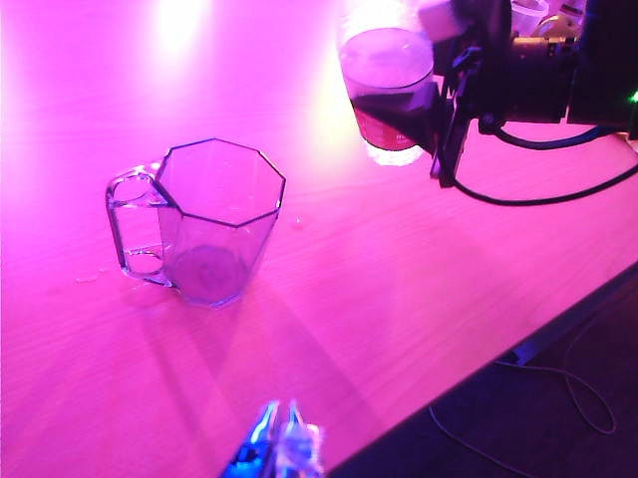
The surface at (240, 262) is 6 cm above the table.
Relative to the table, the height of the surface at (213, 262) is 6 cm.
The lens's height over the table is 30 cm.
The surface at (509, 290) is 0 cm above the table.
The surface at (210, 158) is 9 cm above the table.
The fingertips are 21 cm off the table.
